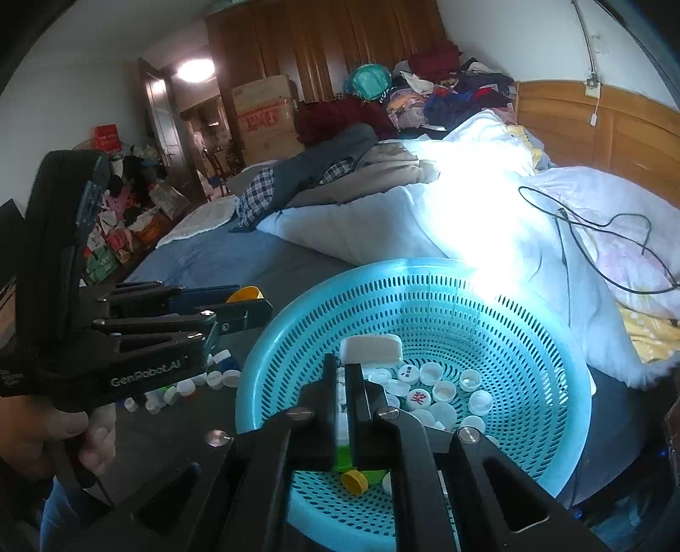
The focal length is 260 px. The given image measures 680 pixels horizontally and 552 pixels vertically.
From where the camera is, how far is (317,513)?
13.9cm

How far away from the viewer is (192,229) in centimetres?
102.4

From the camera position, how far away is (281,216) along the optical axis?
31.54 inches

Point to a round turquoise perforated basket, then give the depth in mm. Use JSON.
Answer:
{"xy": [531, 323], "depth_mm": 244}

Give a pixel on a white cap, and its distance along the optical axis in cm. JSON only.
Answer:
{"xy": [371, 349], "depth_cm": 13.0}

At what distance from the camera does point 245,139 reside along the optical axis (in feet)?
4.945

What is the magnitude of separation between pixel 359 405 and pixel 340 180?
80.4cm

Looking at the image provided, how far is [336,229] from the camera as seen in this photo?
641 millimetres

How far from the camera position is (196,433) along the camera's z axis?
291mm

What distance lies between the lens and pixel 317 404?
3.42 inches

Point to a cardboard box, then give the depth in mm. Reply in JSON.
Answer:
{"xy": [266, 119], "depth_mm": 1437}

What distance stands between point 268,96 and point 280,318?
1.774m

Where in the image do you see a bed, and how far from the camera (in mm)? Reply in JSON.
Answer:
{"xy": [238, 259], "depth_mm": 709}

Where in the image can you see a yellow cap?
(245,294)

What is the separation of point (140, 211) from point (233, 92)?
1.112 meters

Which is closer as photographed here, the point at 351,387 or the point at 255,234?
the point at 351,387

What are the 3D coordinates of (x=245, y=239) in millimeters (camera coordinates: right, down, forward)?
(-297, -180, 820)

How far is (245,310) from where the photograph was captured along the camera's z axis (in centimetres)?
15.1

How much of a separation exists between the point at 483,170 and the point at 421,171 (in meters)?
0.233

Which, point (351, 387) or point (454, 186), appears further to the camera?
point (454, 186)

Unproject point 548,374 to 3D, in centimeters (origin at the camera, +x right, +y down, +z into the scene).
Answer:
(23.3, 8.8, 20.4)

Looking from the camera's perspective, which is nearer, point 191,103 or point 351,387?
point 351,387
